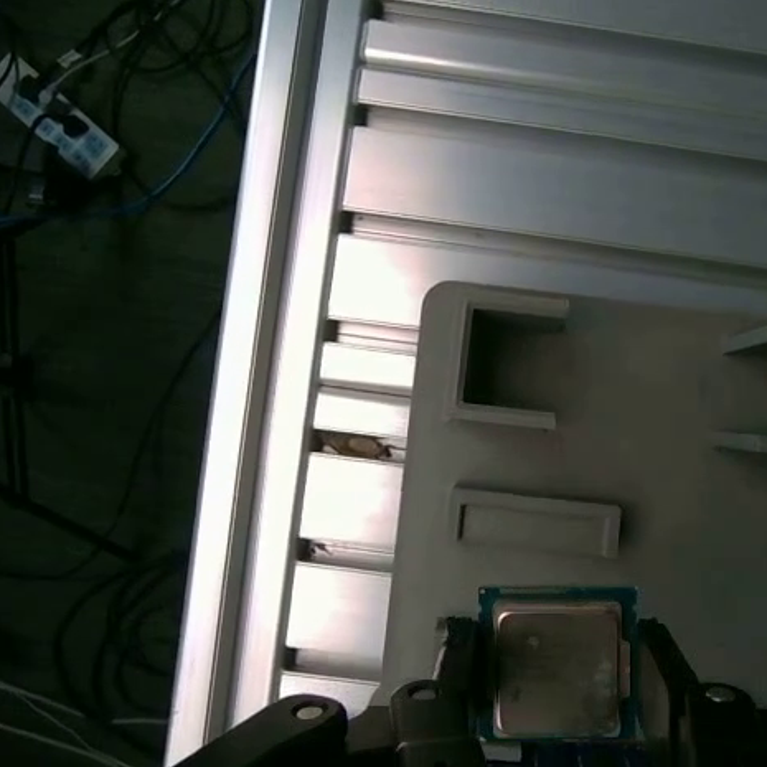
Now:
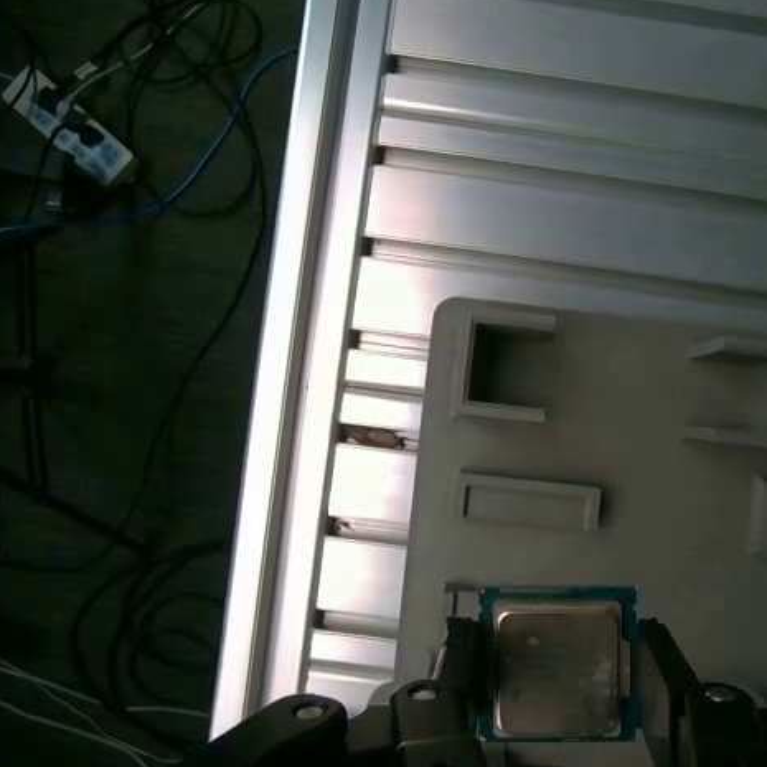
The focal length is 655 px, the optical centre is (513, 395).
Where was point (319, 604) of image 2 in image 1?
[289, 641]
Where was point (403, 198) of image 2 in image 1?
[388, 166]
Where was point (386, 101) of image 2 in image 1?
[369, 52]
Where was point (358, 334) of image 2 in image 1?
[336, 324]
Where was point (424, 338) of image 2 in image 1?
[413, 330]
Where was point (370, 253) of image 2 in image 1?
[349, 230]
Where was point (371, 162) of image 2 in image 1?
[351, 124]
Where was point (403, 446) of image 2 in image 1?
[388, 455]
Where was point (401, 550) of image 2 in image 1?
[385, 577]
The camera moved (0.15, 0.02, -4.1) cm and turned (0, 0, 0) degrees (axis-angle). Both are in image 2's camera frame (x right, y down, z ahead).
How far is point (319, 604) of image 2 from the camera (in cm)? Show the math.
Match in image 1: (289, 641)
Lens distortion: small
Without the rotation = (289, 641) rotated by (0, 0, 0) degrees = (289, 641)
Shift in y = 641 - 604 = 37 px
Pixels from centre = 641 - 395 = 246 px
Depth = (focal length · move down - pixels from centre · move ahead) / shift = (655 · 0.02 - 246 · (-4.1)) / 37 = (13.1 - (-1008.6)) / 37 = 1021.7 / 37 = 27.6 cm
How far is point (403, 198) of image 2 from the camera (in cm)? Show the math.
Match in image 1: (388, 166)
Lens distortion: small
Without the rotation = (388, 166) rotated by (0, 0, 0) degrees = (388, 166)
Shift in y = 166 - 198 = -32 px
Pixels from centre = 166 - 395 = -229 px
Depth = (focal length · move down - pixels from centre · move ahead) / shift = (655 · 0.02 - (-229) · (-4.1)) / (-32) = (13.1 - 938.9) / (-32) = -925.8 / (-32) = 28.9 cm
